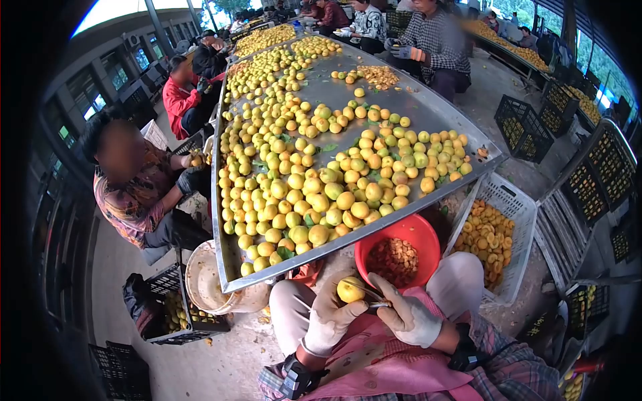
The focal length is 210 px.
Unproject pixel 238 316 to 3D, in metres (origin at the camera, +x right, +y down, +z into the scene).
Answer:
(-0.487, 0.562, 0.810)

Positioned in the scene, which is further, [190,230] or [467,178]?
[190,230]

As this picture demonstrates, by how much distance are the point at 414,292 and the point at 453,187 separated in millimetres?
330

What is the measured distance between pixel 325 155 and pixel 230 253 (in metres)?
0.463

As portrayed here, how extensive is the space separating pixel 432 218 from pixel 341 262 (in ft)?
1.653

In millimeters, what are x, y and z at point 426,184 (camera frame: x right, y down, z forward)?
(259, -51, 559)

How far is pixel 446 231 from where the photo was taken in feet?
3.144

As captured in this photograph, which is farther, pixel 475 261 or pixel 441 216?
pixel 441 216

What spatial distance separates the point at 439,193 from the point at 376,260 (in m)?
0.449

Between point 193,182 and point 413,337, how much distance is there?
2.917 feet

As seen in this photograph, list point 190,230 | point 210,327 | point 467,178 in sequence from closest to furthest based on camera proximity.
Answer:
point 467,178 < point 190,230 < point 210,327

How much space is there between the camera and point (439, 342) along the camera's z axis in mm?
241

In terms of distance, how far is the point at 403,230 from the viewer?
86.8cm

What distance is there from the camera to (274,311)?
460 millimetres

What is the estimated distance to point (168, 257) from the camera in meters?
0.973

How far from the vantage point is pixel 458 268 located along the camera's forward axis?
0.434 metres

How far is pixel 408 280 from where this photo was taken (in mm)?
776

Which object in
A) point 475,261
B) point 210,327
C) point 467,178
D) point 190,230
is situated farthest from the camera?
point 210,327

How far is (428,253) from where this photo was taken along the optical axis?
2.290 feet

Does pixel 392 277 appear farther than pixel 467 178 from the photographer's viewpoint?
Yes

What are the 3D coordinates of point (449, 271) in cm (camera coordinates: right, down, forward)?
(29.0, 18.1, 45.6)

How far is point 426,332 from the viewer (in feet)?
0.800

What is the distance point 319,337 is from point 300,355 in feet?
0.182
